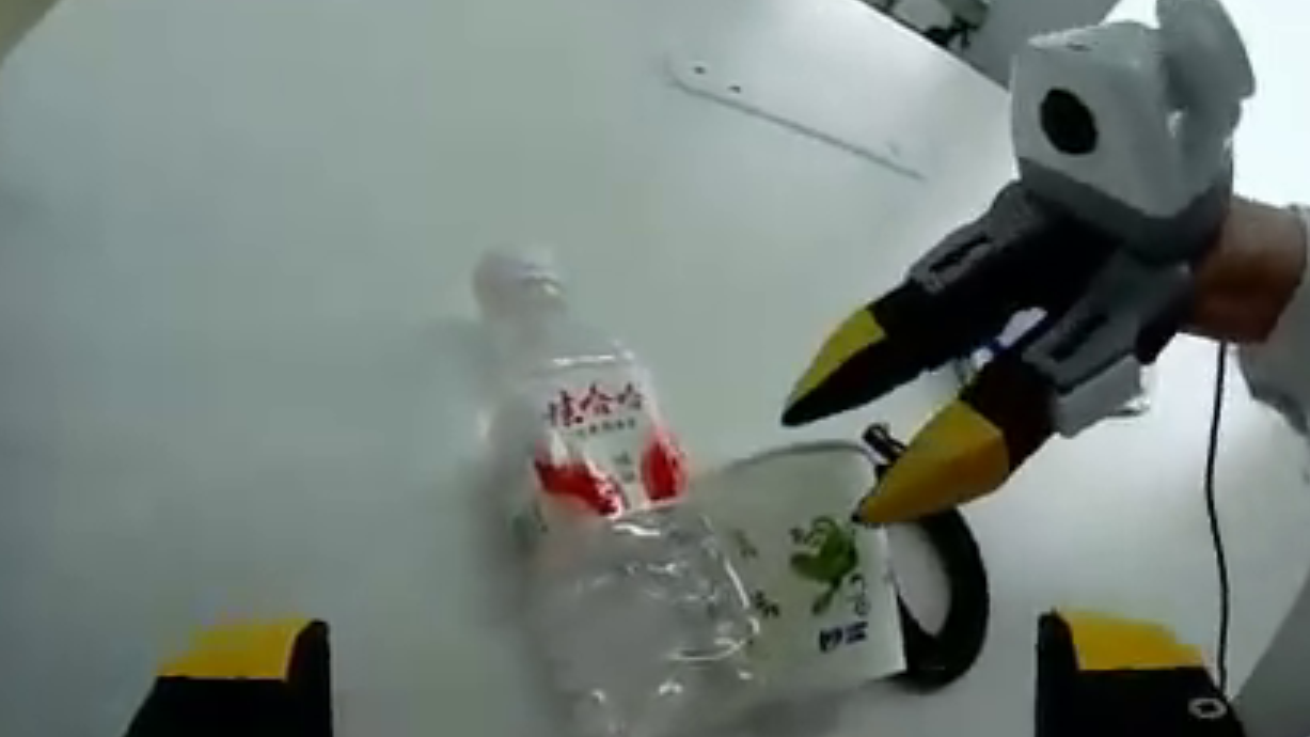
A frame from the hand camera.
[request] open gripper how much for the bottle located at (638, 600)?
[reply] 5.7cm.
